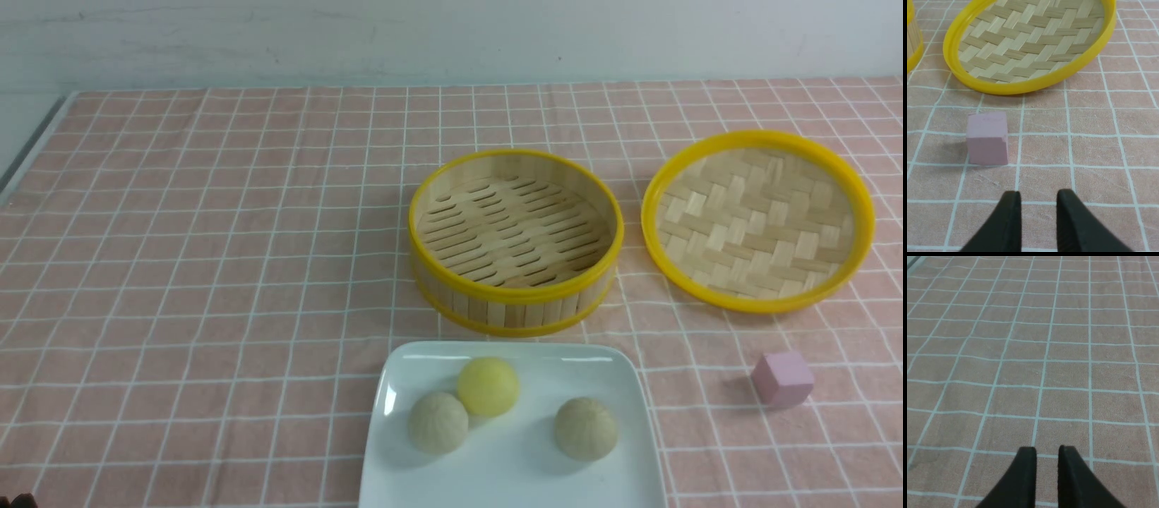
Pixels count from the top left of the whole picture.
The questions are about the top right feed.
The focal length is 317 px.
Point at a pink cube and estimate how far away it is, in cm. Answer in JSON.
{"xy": [987, 138], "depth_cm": 26.9}
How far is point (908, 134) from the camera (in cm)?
32.5
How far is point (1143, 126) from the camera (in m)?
0.324
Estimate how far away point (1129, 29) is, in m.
0.485
